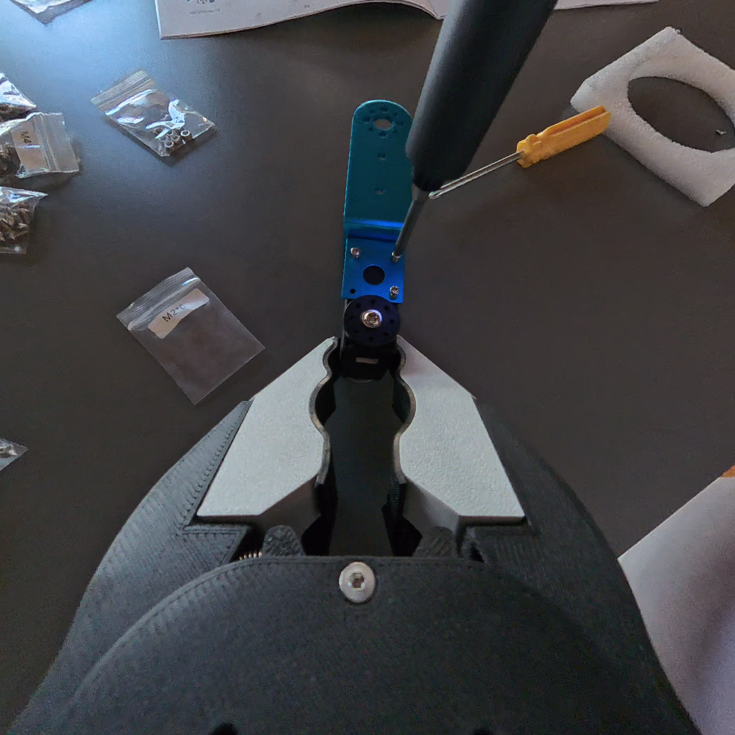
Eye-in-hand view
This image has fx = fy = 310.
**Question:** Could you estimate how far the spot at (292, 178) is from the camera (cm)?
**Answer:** about 18.7cm

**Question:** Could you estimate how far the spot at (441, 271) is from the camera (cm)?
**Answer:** about 17.5cm

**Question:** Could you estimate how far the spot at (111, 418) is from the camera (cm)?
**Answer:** about 13.8cm

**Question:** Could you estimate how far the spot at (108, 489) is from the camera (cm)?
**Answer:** about 13.0cm

